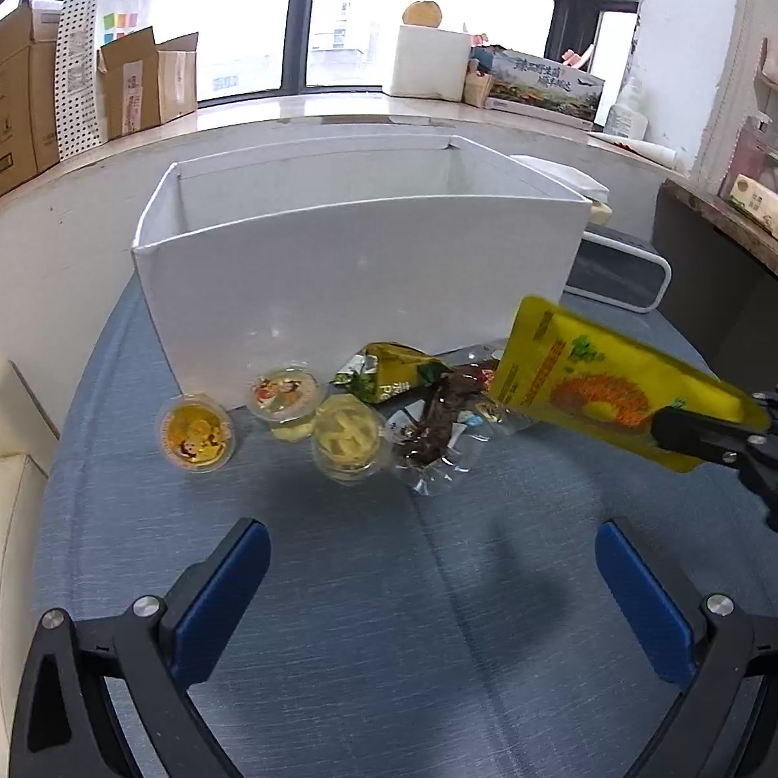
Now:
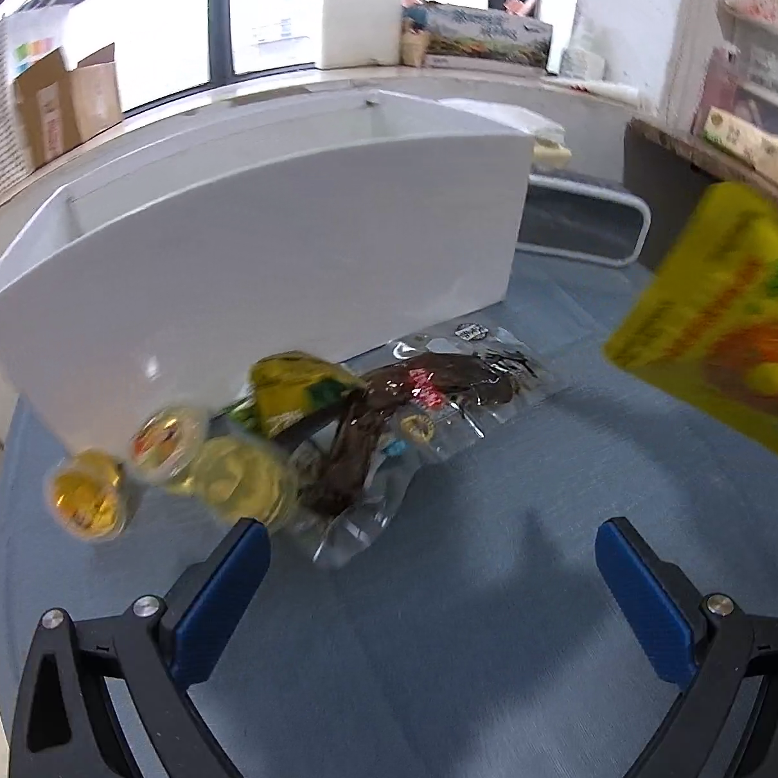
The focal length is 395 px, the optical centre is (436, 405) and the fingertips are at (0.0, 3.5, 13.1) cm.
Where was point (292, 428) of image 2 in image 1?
[396, 397]
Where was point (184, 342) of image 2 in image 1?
[295, 320]
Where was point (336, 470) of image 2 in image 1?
[426, 433]
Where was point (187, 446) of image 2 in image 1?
[311, 398]
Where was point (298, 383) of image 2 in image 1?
[412, 361]
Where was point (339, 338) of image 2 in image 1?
[426, 338]
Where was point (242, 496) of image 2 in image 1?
[346, 446]
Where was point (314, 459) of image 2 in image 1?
[408, 424]
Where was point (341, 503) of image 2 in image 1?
[431, 455]
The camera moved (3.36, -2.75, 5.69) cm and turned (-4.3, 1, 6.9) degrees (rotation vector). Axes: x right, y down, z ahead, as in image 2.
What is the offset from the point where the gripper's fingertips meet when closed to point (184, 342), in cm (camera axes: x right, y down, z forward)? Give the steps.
Same point in image 1: (295, 320)
Lens distortion: too large to triangulate
Depth ≈ 14.7 cm
Right of the camera ≈ -11.1 cm
Down from the camera ≈ -2.8 cm
From the fingertips = (right, down, depth) - fingertips = (-11.1, -2.8, 14.7) - (0.0, 3.5, 13.1) = (-11.1, -6.3, 1.6) cm
If I closed now, would that point be between the fingertips? no
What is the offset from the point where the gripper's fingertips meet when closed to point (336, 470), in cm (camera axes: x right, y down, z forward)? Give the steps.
Same point in image 1: (426, 433)
Lens distortion: small
Without the rotation = (426, 433) rotated by (4.3, -1, -6.9) degrees = (421, 405)
Parallax in x = 421 - 336 = 85 px
Pixels from centre = 421 - 436 = -15 px
Depth = (focal length · move right - pixels from centre · move ahead) / parallax = (395 · 3.36 - (-15) · 5.69) / 85 = (1327.2 - (-85.35)) / 85 = 1412.55 / 85 = 16.6 cm
Right of the camera ≈ -4.4 cm
Down from the camera ≈ 2.8 cm
From the fingertips = (right, down, depth) - fingertips = (-4.4, 2.8, 16.6) - (0.0, 3.5, 13.1) = (-4.4, -0.7, 3.5) cm
If I closed now, would that point be between the fingertips? no
